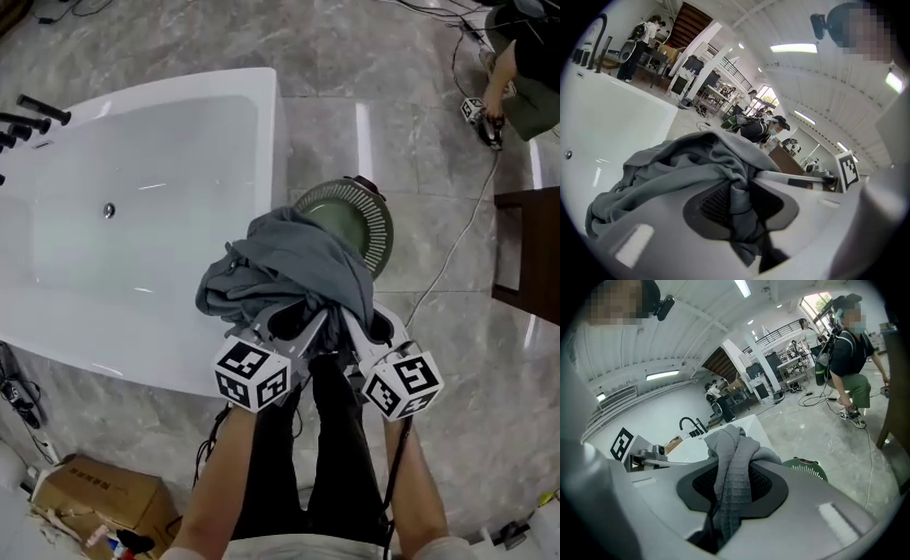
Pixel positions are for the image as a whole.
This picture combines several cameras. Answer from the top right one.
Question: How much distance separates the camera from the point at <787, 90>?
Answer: approximately 300 centimetres

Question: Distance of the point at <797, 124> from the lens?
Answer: approximately 455 centimetres

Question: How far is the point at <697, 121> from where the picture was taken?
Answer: approximately 166 centimetres

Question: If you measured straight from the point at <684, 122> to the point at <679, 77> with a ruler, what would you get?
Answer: approximately 121 centimetres

